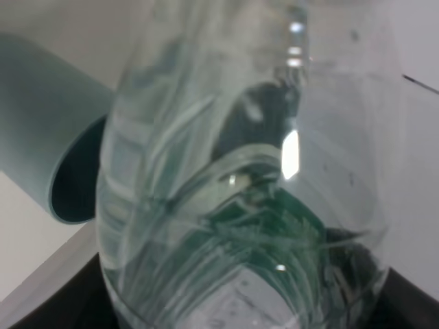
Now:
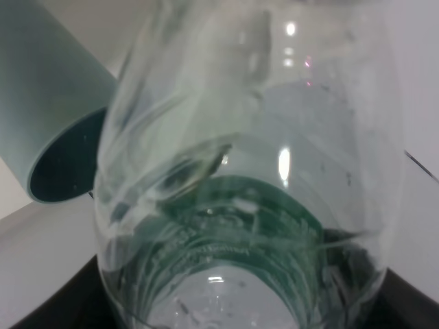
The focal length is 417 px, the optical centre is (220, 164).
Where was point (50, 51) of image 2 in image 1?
[41, 76]
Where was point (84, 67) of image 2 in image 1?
[76, 83]
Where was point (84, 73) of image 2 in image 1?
[77, 88]
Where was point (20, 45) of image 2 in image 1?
[13, 78]
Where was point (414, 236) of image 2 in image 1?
out of view
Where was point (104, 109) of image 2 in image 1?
[104, 117]
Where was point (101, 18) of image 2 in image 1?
[90, 36]
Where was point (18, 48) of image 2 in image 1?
[11, 81]
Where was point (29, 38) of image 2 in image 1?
[19, 69]
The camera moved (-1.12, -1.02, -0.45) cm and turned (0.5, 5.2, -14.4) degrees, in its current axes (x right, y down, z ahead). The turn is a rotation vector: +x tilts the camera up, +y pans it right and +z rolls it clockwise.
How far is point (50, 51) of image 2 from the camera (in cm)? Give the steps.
In image 1: (41, 76)
Lens distortion: small
Corrected for the turn = (41, 76) rotated by (-0.5, -5.2, 14.4) degrees = (24, 28)
Shift in x = 24 - 50 = -26 px
Pixels from centre = 24 - 220 = -196 px
Depth = (focal length × move right - pixels from centre × move ahead) / shift = (417 × (-1.12) - (-196) × (-0.45)) / (-26) = (-467.04 - 88.2) / (-26) = -555.24 / (-26) = 21.4 cm
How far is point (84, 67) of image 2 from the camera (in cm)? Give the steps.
In image 1: (76, 83)
Lens distortion: small
Corrected for the turn = (76, 83) rotated by (-0.5, -5.2, 14.4) degrees = (58, 45)
Shift in x = 58 - 84 = -26 px
Pixels from centre = 58 - 220 = -162 px
Depth = (focal length × move right - pixels from centre × move ahead) / shift = (417 × (-1.12) - (-162) × (-0.45)) / (-26) = (-467.04 - 72.9) / (-26) = -539.94 / (-26) = 20.8 cm
